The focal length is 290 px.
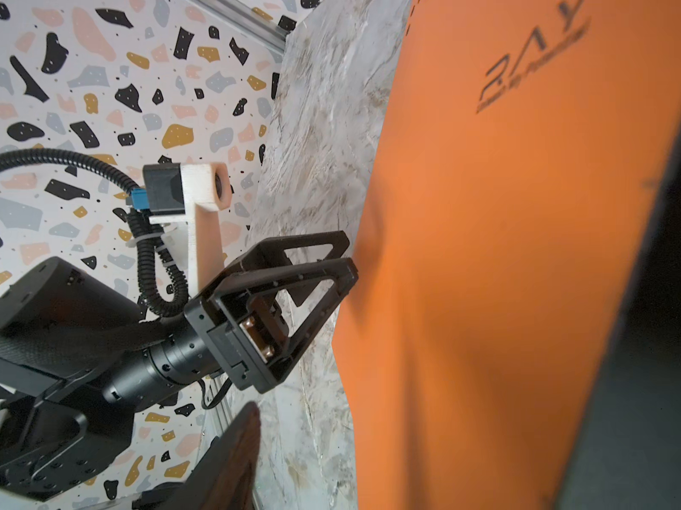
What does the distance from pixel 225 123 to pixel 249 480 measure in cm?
65.3

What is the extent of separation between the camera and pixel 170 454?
2.252 feet

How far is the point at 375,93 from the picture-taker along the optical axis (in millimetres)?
304

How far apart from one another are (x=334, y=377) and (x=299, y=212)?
222 mm

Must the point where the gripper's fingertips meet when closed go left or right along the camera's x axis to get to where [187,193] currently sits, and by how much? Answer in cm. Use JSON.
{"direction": "left", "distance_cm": 9.4}

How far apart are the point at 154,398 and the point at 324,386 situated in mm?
163

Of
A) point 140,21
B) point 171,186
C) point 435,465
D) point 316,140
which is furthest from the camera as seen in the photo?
point 140,21

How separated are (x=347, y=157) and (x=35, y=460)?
1.146ft

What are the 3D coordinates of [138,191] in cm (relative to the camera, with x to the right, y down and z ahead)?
(-13.5, -4.0, 18.9)

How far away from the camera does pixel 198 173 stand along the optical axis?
177mm

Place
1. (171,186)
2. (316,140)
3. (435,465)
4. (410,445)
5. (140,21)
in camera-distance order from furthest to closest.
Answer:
(140,21) > (316,140) > (171,186) > (410,445) > (435,465)

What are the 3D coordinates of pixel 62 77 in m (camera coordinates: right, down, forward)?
(-0.465, -0.278, 0.469)

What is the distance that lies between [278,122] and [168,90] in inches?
8.68

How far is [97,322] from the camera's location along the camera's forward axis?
178mm

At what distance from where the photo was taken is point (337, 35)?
395 millimetres

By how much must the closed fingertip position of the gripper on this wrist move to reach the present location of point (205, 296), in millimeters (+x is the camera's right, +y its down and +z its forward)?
(-83, -25, 85)

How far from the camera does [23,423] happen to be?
0.646 feet

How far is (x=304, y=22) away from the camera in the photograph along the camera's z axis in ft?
1.668

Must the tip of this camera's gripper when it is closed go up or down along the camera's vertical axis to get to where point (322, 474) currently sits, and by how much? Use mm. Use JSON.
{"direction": "down", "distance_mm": 164}

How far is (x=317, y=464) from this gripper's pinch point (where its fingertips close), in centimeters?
26.8

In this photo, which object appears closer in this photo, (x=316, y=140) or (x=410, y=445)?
(x=410, y=445)

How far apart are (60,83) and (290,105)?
1.253ft

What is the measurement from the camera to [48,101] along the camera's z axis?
0.467 meters

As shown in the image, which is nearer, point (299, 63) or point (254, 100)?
point (299, 63)

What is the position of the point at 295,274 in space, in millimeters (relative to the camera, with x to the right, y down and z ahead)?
(-27, 11, 168)

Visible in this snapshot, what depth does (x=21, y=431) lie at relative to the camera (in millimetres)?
193

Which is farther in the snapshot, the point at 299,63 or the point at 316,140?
the point at 299,63
